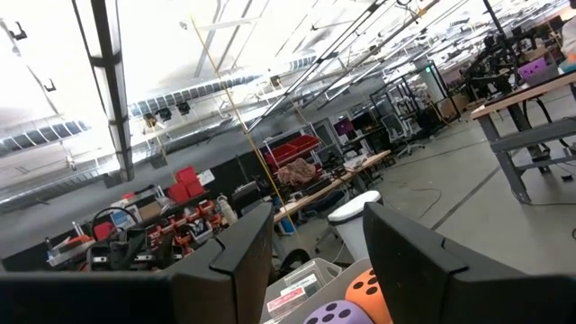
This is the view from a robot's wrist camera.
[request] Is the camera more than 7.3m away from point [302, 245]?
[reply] no
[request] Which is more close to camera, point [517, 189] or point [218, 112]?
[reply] Point [517, 189] is closest.
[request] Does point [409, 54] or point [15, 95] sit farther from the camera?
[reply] Point [409, 54] lies farther out.
